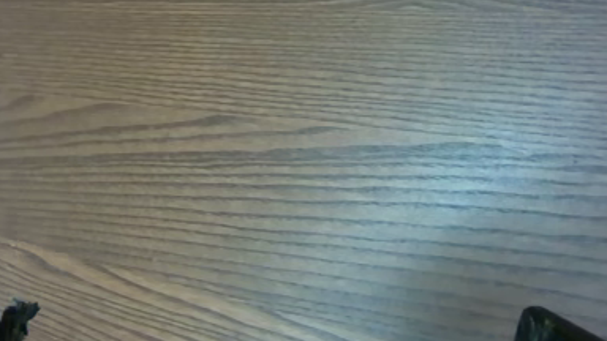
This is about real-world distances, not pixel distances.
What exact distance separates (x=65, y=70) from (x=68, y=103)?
29mm

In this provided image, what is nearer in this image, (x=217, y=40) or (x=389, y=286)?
(x=389, y=286)

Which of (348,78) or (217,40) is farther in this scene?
(217,40)

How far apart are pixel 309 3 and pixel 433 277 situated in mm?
191

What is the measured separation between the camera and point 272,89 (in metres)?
0.343

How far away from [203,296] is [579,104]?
253 mm

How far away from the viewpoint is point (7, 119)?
416mm

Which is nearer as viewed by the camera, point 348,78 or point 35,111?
point 348,78

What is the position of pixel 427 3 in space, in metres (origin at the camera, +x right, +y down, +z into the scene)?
(0.076, -0.103, 0.317)

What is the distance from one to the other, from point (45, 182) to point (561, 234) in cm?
36.1

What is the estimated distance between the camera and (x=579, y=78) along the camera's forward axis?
0.943ft

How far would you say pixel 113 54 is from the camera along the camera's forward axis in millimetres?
389

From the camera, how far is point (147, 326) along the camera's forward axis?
353mm

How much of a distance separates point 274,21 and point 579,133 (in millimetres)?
198

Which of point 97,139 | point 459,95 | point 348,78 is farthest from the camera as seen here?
point 97,139

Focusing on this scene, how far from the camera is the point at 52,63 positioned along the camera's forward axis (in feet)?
1.337

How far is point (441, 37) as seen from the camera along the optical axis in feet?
1.026

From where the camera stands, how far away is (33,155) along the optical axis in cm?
40.2

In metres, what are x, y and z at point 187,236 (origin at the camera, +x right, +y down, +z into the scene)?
(-0.080, 0.045, 0.351)

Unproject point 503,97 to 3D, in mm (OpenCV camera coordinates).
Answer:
(113, -42, 298)

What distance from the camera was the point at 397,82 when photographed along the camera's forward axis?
1.043 ft

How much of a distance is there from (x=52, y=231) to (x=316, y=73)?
0.780ft

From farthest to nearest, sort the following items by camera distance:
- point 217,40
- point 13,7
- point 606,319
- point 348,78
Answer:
point 13,7, point 217,40, point 348,78, point 606,319
